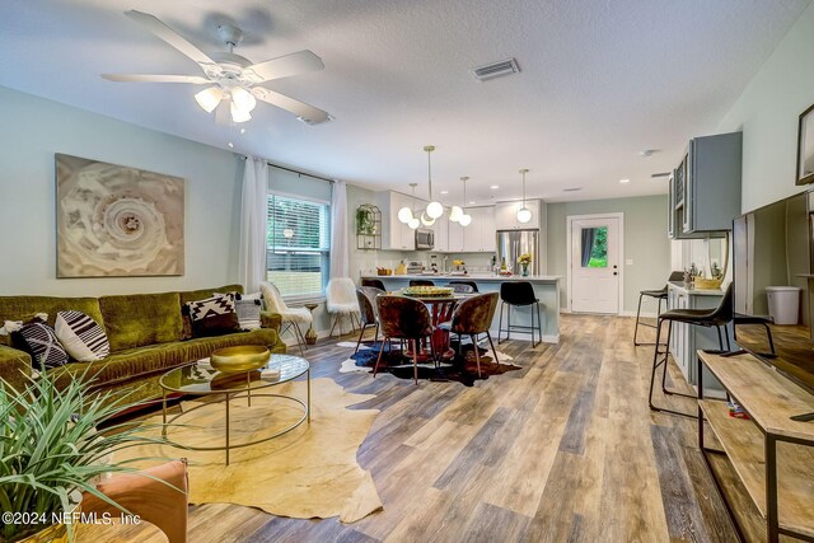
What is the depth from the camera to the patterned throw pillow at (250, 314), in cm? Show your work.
Edge pixels: (248, 298), (248, 330)
Actual size across the line of sight ≈ 33.1 cm
Size in pixels = 330 − 298 = 32 px
Focal length ≈ 370 px
Distance = focal length × actual size ÷ size in pixels = 370 × 33.1 ÷ 32 = 382.7 cm
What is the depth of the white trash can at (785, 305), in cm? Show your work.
Edge pixels: (782, 286), (782, 325)
Actual size across the line of sight ≈ 16.6 cm
Size in pixels = 325 − 286 = 39 px
Distance = focal length × actual size ÷ size in pixels = 370 × 16.6 ÷ 39 = 157.5 cm
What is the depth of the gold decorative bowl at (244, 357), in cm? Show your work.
Edge pixels: (210, 361), (270, 356)
Actual size across the line of sight ≈ 38.3 cm
Size in pixels = √((270 − 210)² + (361 − 356)²) = 60 px
Distance = focal length × actual size ÷ size in pixels = 370 × 38.3 ÷ 60 = 236.2 cm
